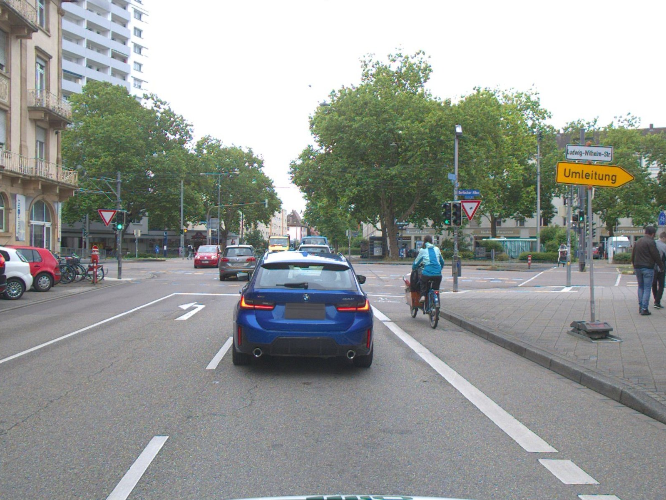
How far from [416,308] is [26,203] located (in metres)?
26.3

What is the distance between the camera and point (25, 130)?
34.5m

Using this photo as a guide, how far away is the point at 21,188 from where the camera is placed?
3393cm

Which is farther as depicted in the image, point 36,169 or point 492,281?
point 36,169

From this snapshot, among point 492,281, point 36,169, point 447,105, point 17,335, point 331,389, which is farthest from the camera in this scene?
point 447,105

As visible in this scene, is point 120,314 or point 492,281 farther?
point 492,281

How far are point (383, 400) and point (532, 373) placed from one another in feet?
8.56

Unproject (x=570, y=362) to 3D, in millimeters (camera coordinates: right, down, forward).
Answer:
(3080, 1386, 8747)

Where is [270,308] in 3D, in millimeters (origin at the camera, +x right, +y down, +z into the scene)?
(-721, 651, 7800)

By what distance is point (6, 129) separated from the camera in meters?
32.6

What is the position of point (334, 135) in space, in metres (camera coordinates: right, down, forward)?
(0.16, -10.82, 66.50)

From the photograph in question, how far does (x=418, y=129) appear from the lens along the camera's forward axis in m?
62.9

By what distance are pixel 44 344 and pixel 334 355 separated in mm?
5783

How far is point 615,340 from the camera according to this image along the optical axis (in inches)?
408

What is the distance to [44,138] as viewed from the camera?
123 ft

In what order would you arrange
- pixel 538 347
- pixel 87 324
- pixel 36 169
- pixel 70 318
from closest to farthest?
pixel 538 347, pixel 87 324, pixel 70 318, pixel 36 169

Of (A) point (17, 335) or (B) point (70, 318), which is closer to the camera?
(A) point (17, 335)

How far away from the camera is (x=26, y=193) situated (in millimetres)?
34243

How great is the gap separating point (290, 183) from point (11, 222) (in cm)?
3983

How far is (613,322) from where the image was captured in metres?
12.6

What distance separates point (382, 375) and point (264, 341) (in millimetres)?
1550

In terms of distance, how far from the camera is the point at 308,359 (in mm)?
8313

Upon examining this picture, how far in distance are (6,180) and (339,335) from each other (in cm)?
2940
